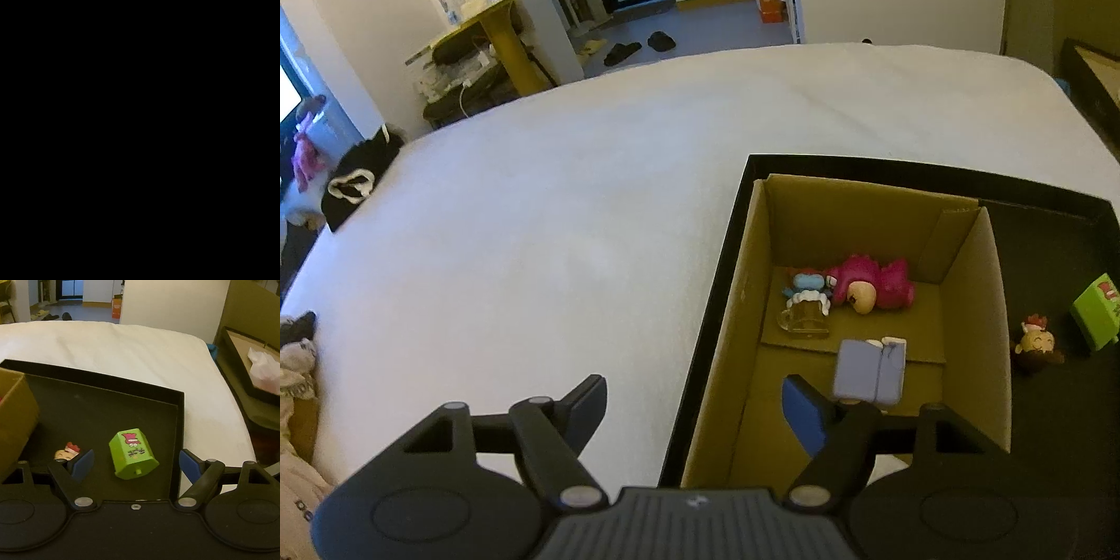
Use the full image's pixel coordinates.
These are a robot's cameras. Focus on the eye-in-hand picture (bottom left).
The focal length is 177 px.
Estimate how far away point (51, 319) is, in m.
1.754
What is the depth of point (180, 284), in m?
1.140
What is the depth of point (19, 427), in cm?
19.0
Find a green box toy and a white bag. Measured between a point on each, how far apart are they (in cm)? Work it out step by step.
Green box toy: pixel (133, 454), depth ≈ 19.5 cm
White bag: pixel (270, 373), depth ≈ 38.8 cm
Offset across the image ≈ 41.4 cm
Depth offset = 38.8 - 19.5 = 19.3 cm
Total distance = √(offset across the image² + depth offset²) = √(41.4² + 19.3²) = 45.7 cm
